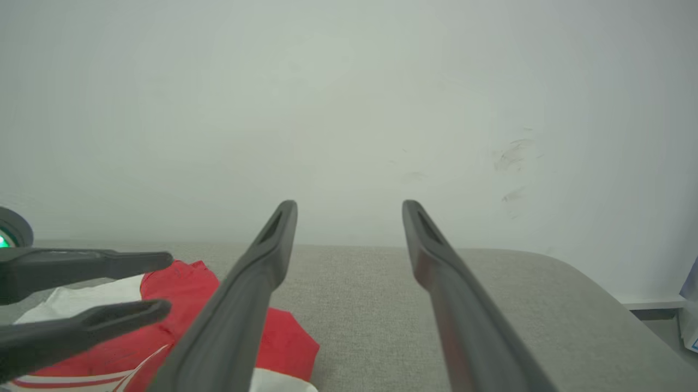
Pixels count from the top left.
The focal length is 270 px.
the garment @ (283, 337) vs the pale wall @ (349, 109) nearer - the garment
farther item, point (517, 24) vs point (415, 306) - point (517, 24)
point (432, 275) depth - 7.6 centimeters
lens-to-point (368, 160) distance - 56.9 centimeters
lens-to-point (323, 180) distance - 59.1 centimeters
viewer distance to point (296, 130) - 55.7 centimeters
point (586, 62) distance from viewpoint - 47.5 centimeters
